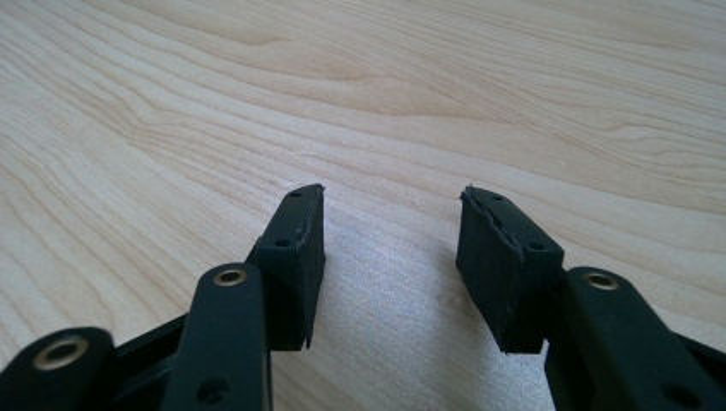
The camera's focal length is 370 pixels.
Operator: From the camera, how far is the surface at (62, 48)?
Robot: Somewhere near 0.168 metres.
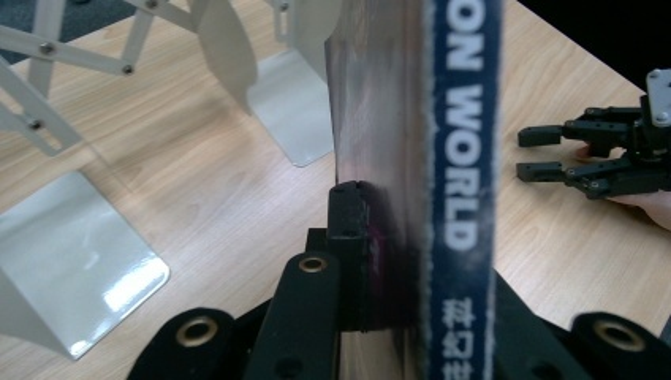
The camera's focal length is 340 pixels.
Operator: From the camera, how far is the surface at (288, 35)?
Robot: Somewhere near 0.373 metres.
